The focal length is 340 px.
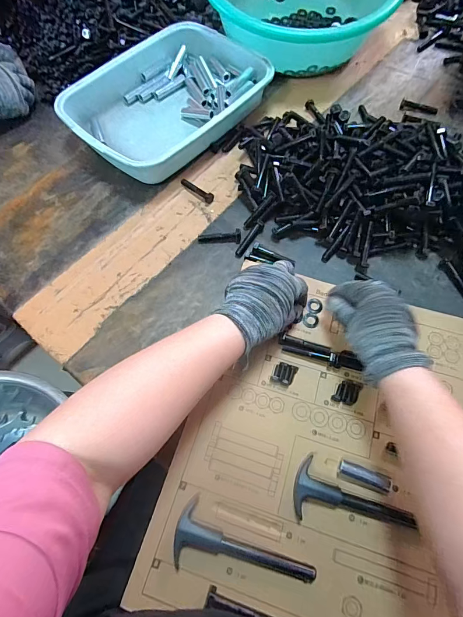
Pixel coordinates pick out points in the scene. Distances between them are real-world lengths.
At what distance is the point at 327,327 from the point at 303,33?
0.51 meters

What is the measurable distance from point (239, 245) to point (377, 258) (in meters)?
0.19

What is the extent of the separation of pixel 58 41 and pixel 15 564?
2.828 feet

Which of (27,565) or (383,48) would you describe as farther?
(383,48)

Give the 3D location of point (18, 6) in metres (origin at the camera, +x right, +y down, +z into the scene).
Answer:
(-0.449, -0.639, 0.726)

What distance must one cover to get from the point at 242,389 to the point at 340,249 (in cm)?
23.4

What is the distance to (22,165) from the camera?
0.58 m

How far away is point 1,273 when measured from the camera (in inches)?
19.11

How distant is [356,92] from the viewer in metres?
0.62

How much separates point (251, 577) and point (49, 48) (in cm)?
92.7

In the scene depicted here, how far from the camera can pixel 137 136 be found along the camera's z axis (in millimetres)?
593

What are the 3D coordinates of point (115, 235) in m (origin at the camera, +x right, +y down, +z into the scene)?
(-0.171, -0.107, 0.506)

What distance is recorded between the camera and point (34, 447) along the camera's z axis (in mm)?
236

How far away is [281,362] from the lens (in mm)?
393

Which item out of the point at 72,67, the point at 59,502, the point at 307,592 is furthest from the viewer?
the point at 72,67

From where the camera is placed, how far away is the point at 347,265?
469mm

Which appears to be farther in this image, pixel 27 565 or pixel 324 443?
pixel 324 443

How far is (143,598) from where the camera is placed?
0.31 meters

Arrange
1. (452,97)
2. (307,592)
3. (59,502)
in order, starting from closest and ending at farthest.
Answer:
(59,502)
(307,592)
(452,97)

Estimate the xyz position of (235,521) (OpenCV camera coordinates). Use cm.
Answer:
(0.4, 20.7, 33.5)

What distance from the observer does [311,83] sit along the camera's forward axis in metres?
0.63

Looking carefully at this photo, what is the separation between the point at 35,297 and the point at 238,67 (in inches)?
20.36

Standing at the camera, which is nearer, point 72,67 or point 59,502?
point 59,502
